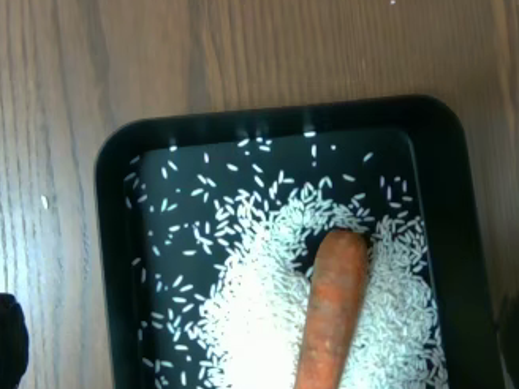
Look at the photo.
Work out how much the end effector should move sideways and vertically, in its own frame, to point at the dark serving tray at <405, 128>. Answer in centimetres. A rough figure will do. It's 9 centimetres right and 5 centimetres down in the gripper's frame.
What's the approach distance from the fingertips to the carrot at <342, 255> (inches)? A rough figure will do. 6 inches or so.
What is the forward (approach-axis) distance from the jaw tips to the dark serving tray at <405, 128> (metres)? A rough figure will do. About 0.20 metres along the axis.
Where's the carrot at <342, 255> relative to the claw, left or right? My answer: right.
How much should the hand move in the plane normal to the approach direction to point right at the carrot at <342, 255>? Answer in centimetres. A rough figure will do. To center the carrot at <342, 255> on the tool axis, the gripper moves 4 centimetres right and 10 centimetres down.
